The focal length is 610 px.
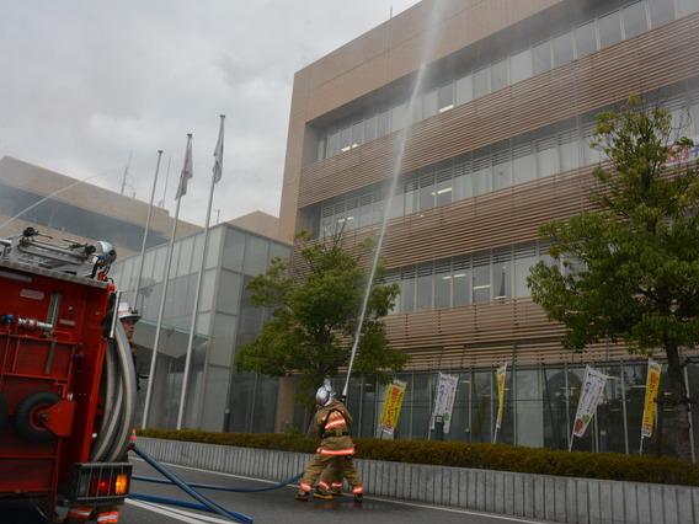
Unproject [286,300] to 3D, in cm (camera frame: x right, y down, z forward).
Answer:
(-184, 112, 1768)

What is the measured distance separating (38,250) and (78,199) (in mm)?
63087

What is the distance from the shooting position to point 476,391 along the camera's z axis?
1942 centimetres

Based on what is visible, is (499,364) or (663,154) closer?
(663,154)

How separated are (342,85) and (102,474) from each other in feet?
81.4

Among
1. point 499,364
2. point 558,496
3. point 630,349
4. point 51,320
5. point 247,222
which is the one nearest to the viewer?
point 51,320

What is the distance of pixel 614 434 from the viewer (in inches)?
638

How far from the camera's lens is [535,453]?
9659mm

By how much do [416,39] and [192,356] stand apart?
16.3 metres

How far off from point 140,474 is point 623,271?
32.1 feet

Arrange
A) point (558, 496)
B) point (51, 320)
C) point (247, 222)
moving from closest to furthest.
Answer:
point (51, 320) < point (558, 496) < point (247, 222)

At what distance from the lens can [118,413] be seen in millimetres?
5202

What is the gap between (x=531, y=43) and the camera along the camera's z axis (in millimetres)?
21344

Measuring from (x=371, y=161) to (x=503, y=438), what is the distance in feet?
40.0

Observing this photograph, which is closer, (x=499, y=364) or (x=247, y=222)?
(x=499, y=364)

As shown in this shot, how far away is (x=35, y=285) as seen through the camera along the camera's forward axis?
5.10 m

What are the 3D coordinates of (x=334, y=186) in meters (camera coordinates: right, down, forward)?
(-0.67, -3.29, 26.49)

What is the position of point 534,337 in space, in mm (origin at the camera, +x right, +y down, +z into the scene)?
(5481, 2238, 17996)

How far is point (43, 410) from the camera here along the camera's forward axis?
4.79m

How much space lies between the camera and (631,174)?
11.0m

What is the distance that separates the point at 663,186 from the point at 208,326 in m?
19.5

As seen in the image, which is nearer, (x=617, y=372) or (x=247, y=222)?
(x=617, y=372)

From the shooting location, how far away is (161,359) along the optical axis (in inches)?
1094
